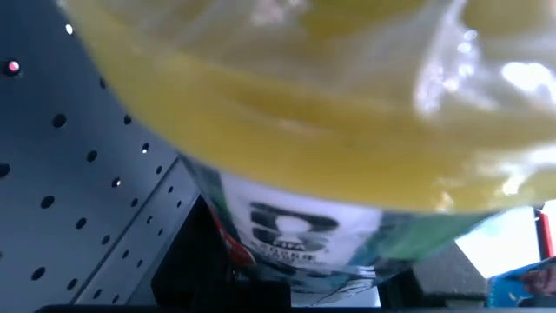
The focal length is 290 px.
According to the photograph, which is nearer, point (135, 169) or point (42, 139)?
point (42, 139)

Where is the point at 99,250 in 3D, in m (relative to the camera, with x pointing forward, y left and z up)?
(0.154, 0.096, -0.049)

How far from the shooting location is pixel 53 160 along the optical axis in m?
0.111

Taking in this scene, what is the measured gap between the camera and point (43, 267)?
12.3 cm

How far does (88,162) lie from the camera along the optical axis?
127 mm

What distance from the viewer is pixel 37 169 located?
0.106 meters

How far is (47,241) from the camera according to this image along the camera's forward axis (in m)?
0.121

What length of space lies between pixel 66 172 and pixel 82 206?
0.86 inches

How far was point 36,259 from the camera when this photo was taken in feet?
0.390

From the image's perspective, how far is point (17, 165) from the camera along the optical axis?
0.326 ft

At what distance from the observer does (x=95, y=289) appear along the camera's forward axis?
16.0cm

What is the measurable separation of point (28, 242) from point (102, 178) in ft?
0.123

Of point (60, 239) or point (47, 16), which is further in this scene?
point (60, 239)

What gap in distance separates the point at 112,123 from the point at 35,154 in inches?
1.38

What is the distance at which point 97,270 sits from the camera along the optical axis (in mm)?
157

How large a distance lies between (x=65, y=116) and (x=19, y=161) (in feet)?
0.071

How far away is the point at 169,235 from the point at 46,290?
0.095 m

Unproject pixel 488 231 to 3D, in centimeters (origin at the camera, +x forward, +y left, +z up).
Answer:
(24.0, -17.7, -6.0)

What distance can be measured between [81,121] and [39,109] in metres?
0.017

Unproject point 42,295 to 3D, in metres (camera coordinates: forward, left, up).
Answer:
(0.128, 0.106, -0.060)
